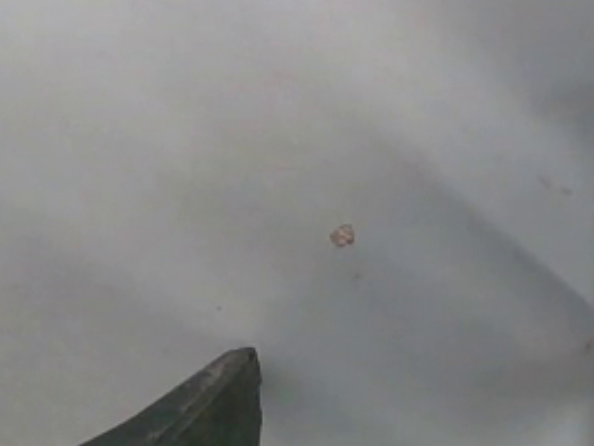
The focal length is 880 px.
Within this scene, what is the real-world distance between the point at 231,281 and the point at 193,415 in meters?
0.040

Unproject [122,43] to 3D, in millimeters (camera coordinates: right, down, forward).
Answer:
(-28, -29, 152)

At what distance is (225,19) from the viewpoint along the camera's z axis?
14.9 centimetres

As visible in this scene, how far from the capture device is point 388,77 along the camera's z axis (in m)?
0.146

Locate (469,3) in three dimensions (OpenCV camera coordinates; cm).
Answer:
(2.8, -3.6, 14.2)

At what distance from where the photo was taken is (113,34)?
15.2 cm

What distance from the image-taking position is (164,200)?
0.506ft

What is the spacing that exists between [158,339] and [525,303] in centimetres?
6.4

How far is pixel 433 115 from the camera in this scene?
0.477 feet

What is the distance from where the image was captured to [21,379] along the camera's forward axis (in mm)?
162

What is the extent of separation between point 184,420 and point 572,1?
0.089 meters

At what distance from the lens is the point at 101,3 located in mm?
152

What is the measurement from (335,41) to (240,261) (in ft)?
0.132

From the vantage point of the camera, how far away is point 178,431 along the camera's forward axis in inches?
4.35

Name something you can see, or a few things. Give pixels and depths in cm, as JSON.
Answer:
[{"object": "table", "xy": [63, 61], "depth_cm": 15.4}]
